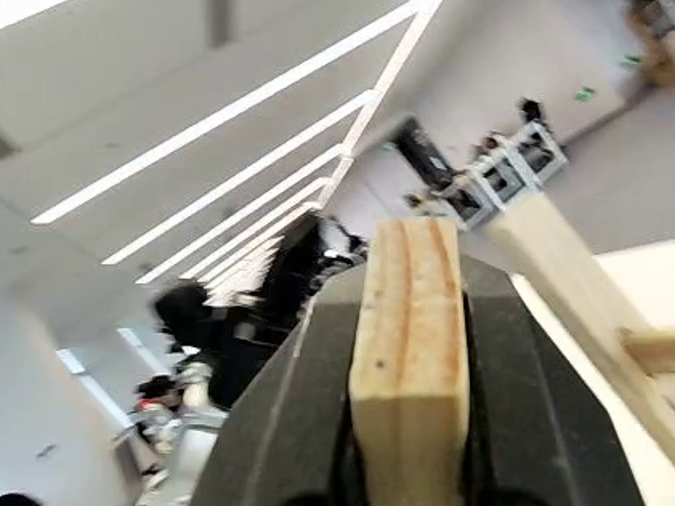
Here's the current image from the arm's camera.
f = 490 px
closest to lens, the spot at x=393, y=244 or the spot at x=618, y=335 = spot at x=393, y=244
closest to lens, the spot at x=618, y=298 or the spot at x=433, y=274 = spot at x=433, y=274
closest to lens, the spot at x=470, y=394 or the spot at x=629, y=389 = spot at x=470, y=394
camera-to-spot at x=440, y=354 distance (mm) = 62
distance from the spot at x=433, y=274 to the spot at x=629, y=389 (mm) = 230
